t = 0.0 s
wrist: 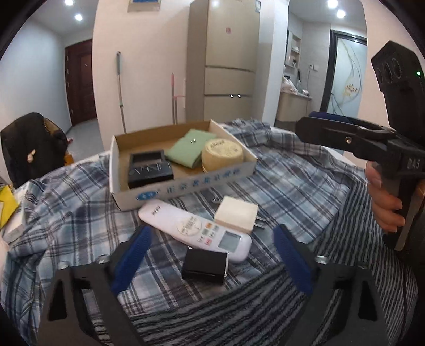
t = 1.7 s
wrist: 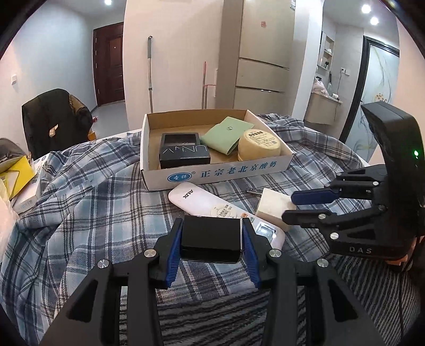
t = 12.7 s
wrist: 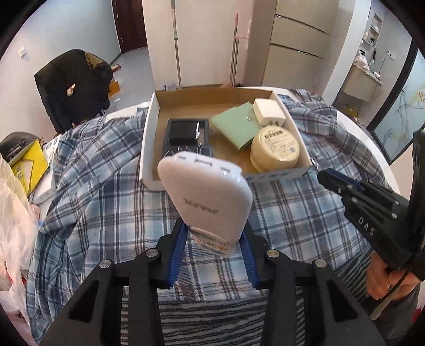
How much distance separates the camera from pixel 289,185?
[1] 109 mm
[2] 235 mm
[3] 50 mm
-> 2
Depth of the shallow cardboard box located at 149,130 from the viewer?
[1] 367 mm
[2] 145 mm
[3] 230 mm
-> 3
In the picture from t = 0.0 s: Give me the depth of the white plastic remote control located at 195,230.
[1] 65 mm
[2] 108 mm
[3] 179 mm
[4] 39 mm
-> 3
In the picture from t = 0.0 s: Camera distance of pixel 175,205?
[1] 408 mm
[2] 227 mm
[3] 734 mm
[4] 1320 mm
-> 2
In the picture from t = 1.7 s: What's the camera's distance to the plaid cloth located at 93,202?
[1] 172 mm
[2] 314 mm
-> 1
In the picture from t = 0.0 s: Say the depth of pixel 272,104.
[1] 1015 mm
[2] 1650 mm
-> 2
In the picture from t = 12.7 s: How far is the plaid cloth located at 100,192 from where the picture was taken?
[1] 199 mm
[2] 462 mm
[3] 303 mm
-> 1
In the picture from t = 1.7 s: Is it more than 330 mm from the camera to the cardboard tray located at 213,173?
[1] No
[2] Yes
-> 1
